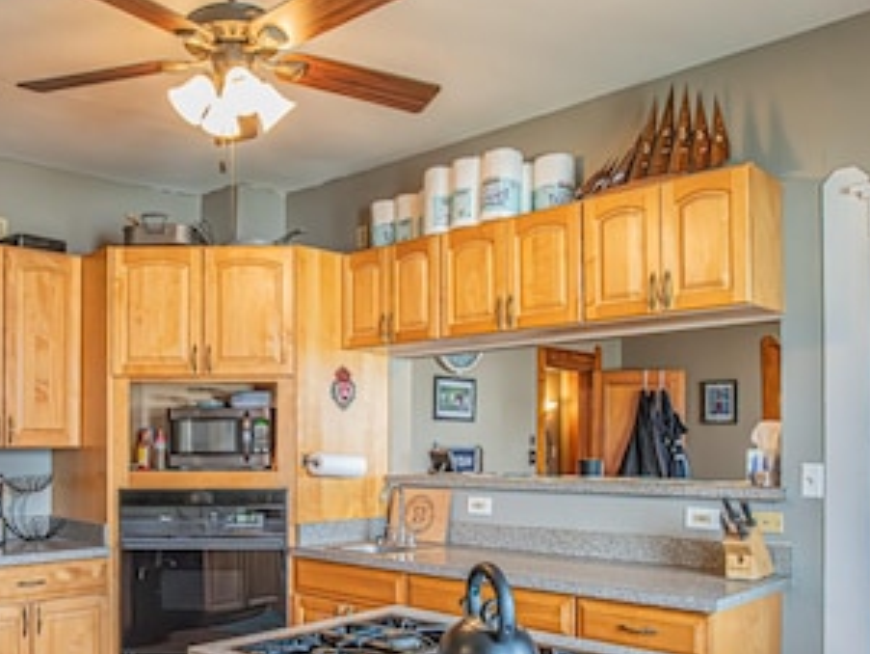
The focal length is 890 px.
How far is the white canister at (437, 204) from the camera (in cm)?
370.7
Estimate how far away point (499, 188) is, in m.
3.50
